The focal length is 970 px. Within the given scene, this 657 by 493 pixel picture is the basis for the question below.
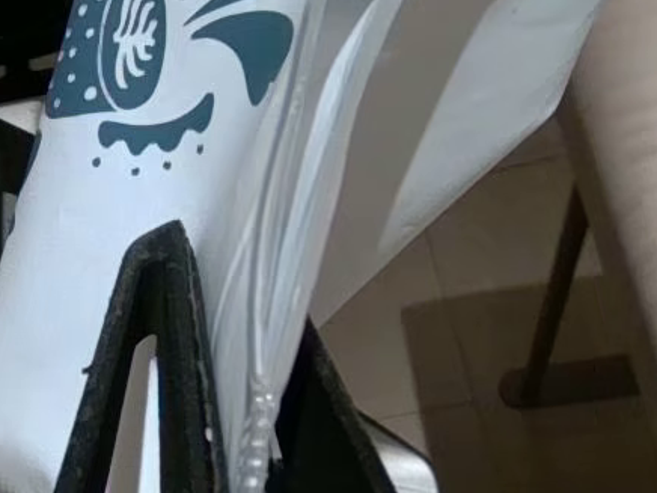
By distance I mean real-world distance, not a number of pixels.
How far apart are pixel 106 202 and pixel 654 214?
316 millimetres

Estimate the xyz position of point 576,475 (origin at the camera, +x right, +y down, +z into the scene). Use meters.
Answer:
(0.258, 0.248, 1.112)

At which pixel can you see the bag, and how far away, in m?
[202,18], 0.146 m

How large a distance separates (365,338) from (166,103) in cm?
110.1

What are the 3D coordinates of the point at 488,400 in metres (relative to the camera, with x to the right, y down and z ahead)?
(0.176, 0.178, 1.175)

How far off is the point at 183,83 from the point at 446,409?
1065mm

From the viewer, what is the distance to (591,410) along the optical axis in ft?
3.774

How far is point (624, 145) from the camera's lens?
438mm

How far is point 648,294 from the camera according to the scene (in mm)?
413

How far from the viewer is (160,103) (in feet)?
0.482

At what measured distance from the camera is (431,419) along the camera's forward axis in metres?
1.173

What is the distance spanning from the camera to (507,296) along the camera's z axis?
1.230m

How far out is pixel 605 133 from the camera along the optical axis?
0.447m

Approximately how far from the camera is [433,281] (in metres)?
1.261
